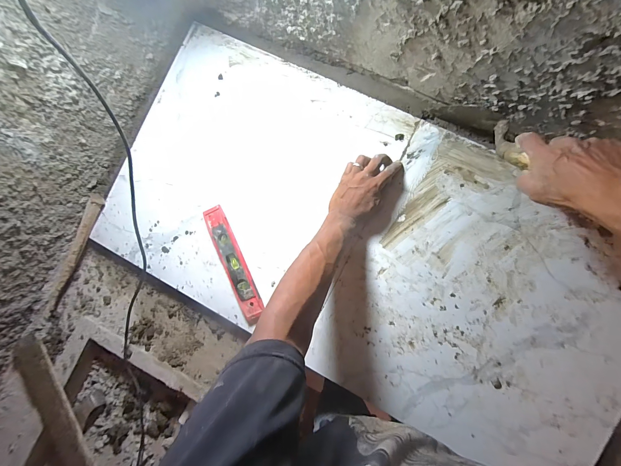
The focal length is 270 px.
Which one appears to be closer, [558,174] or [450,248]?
[558,174]

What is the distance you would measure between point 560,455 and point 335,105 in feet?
2.333

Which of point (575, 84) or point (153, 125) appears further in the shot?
point (153, 125)

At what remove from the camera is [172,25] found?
53.7 centimetres

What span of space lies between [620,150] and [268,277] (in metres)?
0.503

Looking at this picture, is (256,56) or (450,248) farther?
(256,56)

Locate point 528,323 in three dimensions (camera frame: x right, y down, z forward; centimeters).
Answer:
(36.8, 15.4, 45.5)

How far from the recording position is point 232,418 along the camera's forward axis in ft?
0.677

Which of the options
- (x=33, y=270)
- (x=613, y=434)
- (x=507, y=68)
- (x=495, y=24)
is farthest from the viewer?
(x=33, y=270)

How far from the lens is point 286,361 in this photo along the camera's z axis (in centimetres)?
25.8

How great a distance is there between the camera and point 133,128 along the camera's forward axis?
0.574 meters

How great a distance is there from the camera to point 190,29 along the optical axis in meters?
0.554

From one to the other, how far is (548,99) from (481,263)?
257 millimetres

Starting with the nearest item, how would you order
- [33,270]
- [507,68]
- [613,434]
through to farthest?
[507,68] → [613,434] → [33,270]

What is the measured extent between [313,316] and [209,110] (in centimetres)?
45.5

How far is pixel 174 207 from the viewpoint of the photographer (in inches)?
21.12

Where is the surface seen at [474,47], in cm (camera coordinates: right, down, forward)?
(20.8, -23.5, 34.2)

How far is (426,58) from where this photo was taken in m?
0.395

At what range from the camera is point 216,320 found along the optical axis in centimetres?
54.2

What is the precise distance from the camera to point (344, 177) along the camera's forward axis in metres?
0.480

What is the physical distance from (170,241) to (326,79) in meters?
0.440

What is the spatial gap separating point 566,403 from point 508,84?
1.690 feet

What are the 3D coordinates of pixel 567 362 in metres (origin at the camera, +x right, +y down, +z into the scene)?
(0.426, 0.214, 0.446)
